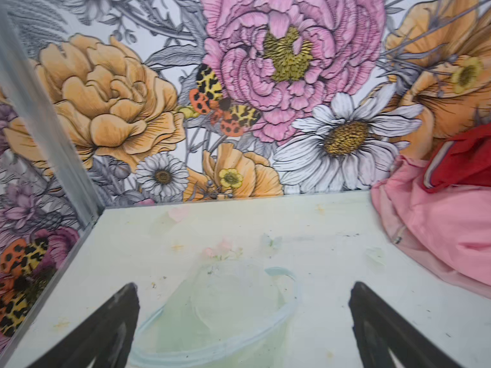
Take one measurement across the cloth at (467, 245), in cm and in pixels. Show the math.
Actual span ≈ 17.8 cm
Edge pixels: (455, 284), (488, 187)
Span in pixels = √((488 − 455)² + (284 − 187)²) = 102 px
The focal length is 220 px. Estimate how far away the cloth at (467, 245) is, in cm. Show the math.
Distance from the camera = focal length × actual span / span in pixels = 220 × 17.8 / 102 = 38.4 cm
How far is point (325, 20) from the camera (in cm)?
38.5
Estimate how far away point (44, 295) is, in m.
0.42
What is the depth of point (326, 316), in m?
0.33
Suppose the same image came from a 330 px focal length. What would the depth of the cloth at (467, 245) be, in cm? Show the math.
Distance from the camera = focal length × actual span / span in pixels = 330 × 17.8 / 102 = 57.6 cm
